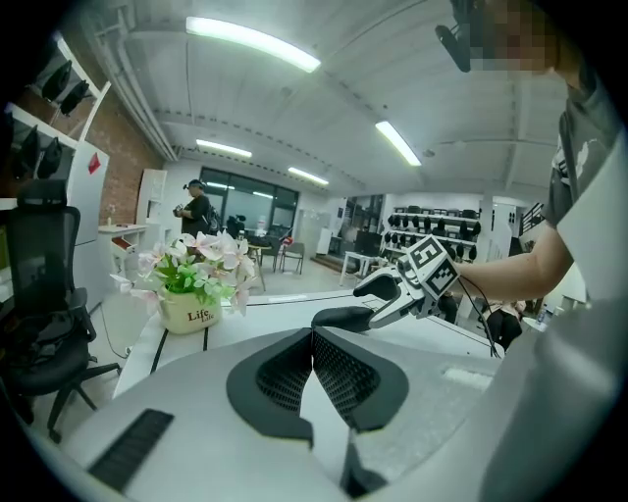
The distance from the camera to pixel (187, 326) is 0.20 m.
The range from the camera to pixel (290, 195) is 4.94 m.
As the crow flies, pixel (279, 270) to pixel (433, 224) is 3.64 m.
The distance between the lens and pixel (279, 270) is 3.51 m.
The z-distance from the camera to pixel (326, 217) is 5.55 m.
In camera coordinates, pixel (433, 224) has a depth of 2.60 m.
Pixel (258, 332) appears at a camera distance of 0.28 m.
Pixel (279, 154) lies at roughly 3.27 m from the camera.
